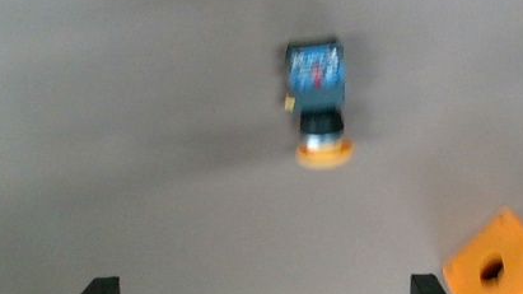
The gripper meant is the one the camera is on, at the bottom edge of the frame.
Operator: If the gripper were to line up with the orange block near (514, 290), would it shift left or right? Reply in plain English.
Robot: In the photo, the orange block near (514, 290) is found to the right of the gripper.
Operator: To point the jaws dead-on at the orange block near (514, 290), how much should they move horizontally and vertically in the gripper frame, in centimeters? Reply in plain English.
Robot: The alignment correction needed for the orange block near (514, 290) in the gripper's frame is 15.0cm right and 7.6cm down.
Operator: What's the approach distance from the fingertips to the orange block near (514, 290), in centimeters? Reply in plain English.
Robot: Depth-wise, along the approach, the orange block near (514, 290) lies in front of the fingers by 13.9cm.
